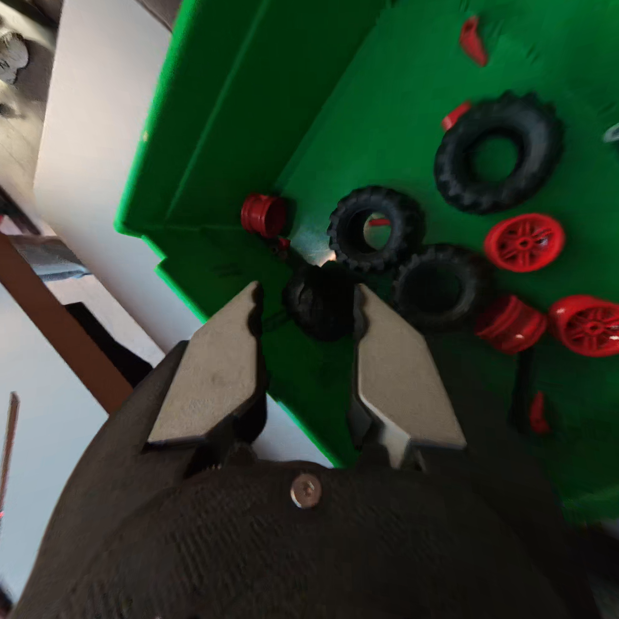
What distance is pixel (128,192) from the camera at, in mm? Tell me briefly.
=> Pixel (128,192) sits about 133 mm away.
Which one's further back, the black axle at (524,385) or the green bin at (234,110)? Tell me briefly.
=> The black axle lies farther out.
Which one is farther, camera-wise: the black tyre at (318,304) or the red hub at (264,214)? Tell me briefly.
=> That would be the red hub.
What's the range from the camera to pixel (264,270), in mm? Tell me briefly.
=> It's about 193 mm away.
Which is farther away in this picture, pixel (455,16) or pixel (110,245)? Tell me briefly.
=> Pixel (110,245) is more distant.
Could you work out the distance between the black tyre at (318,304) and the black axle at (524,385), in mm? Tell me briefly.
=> That's roughly 149 mm.
